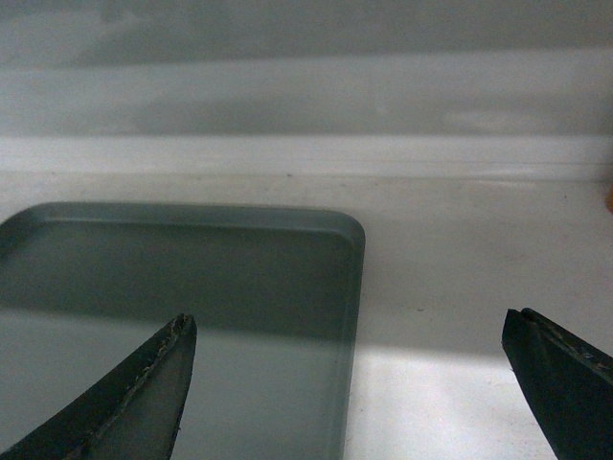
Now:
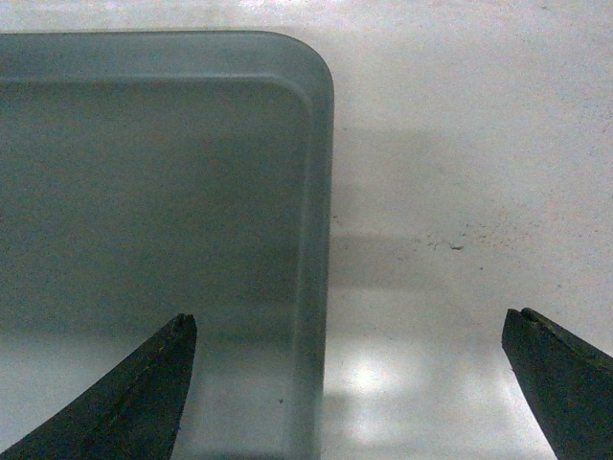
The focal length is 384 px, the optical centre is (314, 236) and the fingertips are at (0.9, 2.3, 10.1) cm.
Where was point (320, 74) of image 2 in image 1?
[359, 231]
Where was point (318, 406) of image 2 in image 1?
[351, 364]
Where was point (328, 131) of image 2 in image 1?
[361, 257]
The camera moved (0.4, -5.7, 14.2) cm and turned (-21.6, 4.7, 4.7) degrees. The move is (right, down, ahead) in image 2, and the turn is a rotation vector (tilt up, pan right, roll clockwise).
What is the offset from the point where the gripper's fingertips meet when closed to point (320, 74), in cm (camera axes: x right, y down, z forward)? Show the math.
In image 1: (359, 231)
Lens distortion: small
Without the rotation = (359, 231) rotated by (21.6, -4.7, -4.7) degrees = (322, 76)
Disparity in x = 322 - 320 = 2 px, too small to triangulate
Estimated depth ~ 15.4 cm
Right of the camera = (x - centre x) * depth / focal length = (320 - 314) * 15.4 / 384 = 0.2 cm
Down from the camera = (y - centre y) * depth / focal length = (74 - 236) * 15.4 / 384 = -6.5 cm
Offset = (right, down, depth) - fingertips = (0.2, -6.5, 15.4) - (0.9, 2.3, 10.1) = (-0.7, -8.8, 5.3) cm
Would closing now pinch that exact spot? no
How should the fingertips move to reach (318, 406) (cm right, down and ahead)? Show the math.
In image 1: (351, 364)
Lens distortion: small
Without the rotation = (351, 364) rotated by (21.6, -4.7, -4.7) degrees = (322, 213)
Disparity in y = 213 - 406 = -193 px
Pixels from centre = 213 - 236 = -23 px
Depth = (focal length * move down - pixels from centre * move ahead) / disparity = (384 * (-5.7) - (-23) * 14.2) / (-193) = (-2188.8 - (-326.6)) / (-193) = -1862.2 / (-193) = 9.6 cm
Right of the camera = (x - centre x) * depth / focal length = (318 - 314) * 9.6 / 384 = 0.1 cm
Down from the camera = (y - centre y) * depth / focal length = (406 - 236) * 9.6 / 384 = 4.2 cm
Offset = (right, down, depth) - fingertips = (0.1, 4.2, 9.6) - (0.9, 2.3, 10.1) = (-0.8, 1.9, -0.5) cm
Would closing now pinch that exact spot? maybe
